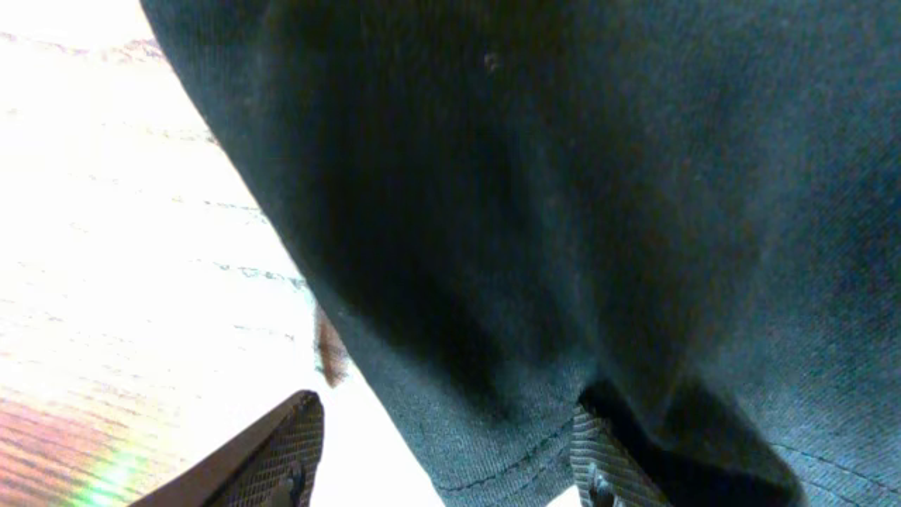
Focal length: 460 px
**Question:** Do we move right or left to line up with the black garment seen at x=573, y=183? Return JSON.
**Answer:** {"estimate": "right"}

